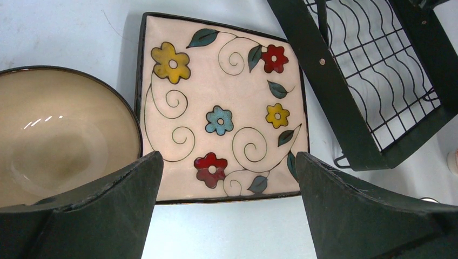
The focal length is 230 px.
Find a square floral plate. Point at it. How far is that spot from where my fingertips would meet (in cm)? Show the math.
Where the fingertips would meet: pixel (226, 158), depth ~ 14.9 cm
Square floral plate: pixel (220, 104), depth ~ 28.1 cm
Forward = object depth - fingertip depth = 28.1 - 14.9 = 13.2 cm
Right of the fingertips ~ -1.0 cm
Down from the fingertips ~ -4.8 cm
Total distance = sqrt(forward**2 + right**2 + down**2) = sqrt(13.2**2 + (-1.0)**2 + (-4.8)**2) = 14.1 cm
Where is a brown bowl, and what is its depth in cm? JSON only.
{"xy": [71, 136], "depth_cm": 21.6}
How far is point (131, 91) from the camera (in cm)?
25.6
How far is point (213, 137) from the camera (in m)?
0.268
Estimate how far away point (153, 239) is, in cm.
23.4
